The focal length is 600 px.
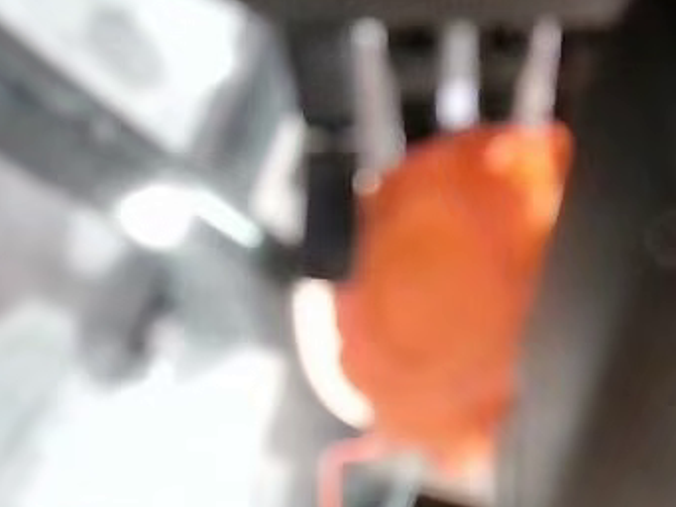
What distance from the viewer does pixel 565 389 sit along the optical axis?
0.229 feet

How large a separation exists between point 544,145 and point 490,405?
62mm

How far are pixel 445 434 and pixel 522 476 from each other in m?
0.056

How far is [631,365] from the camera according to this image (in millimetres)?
62

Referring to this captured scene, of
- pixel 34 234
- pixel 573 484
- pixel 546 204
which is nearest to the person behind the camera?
pixel 573 484

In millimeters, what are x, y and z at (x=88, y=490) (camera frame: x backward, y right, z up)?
(-688, -240, -233)

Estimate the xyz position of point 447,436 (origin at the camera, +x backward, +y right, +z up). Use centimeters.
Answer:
(-13.4, 2.4, -4.0)

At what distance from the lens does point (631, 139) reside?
0.055m

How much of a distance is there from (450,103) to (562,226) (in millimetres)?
94

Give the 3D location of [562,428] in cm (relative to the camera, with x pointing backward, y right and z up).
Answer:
(-7.1, 2.7, -2.1)

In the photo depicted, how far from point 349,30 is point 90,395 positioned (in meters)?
0.659

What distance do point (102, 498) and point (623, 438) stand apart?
2.362 ft

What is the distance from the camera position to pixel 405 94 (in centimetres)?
15.0

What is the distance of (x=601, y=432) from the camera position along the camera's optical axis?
0.067 m

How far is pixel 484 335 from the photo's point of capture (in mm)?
129

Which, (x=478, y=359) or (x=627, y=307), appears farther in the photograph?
(x=478, y=359)

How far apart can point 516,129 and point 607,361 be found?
3.62 inches

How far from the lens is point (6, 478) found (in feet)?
2.102

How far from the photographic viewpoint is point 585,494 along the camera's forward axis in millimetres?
71

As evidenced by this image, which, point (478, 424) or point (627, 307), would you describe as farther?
point (478, 424)

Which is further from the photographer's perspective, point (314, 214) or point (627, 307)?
point (314, 214)

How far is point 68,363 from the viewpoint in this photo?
26.92 inches

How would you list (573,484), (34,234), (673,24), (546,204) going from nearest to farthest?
(673,24), (573,484), (546,204), (34,234)
